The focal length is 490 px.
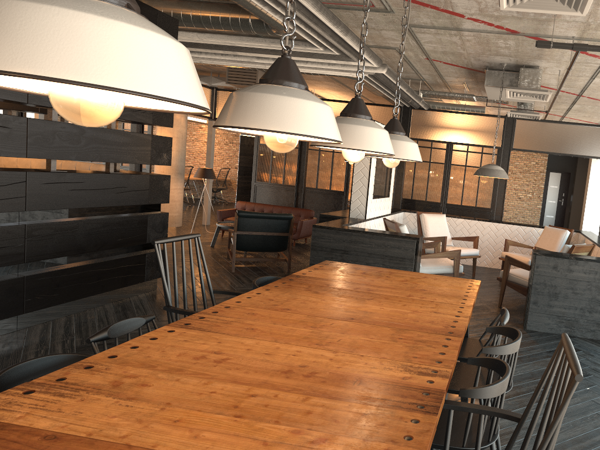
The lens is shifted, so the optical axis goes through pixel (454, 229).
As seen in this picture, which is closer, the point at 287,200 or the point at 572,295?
the point at 572,295

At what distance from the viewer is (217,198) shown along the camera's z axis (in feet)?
45.8

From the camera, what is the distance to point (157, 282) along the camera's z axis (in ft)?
17.5

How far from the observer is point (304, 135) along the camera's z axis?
1306mm

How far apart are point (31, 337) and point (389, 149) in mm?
3396

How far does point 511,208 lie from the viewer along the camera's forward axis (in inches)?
548

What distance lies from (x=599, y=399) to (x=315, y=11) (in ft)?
12.3

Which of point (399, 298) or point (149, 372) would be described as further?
point (399, 298)

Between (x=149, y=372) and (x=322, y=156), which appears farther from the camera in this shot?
(x=322, y=156)

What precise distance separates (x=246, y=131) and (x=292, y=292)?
127cm

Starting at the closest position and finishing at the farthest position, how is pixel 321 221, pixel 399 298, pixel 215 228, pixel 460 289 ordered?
1. pixel 399 298
2. pixel 460 289
3. pixel 321 221
4. pixel 215 228

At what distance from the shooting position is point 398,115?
9.27 m

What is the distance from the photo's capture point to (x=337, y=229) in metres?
5.24

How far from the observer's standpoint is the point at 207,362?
1.63 metres

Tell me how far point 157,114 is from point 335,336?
395 cm

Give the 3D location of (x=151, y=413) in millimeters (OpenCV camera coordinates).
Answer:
(-794, 483, 1279)

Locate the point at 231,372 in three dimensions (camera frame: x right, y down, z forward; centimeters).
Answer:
(-72, 46, 158)

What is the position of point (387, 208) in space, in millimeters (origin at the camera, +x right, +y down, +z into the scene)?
(-1028, -322, 7474)

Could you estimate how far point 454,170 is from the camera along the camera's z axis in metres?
10.3

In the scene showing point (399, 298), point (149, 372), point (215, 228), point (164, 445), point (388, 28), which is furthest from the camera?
point (215, 228)

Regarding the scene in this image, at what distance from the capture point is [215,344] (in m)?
1.79

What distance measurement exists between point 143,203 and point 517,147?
20.2 ft

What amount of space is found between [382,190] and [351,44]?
2549 mm
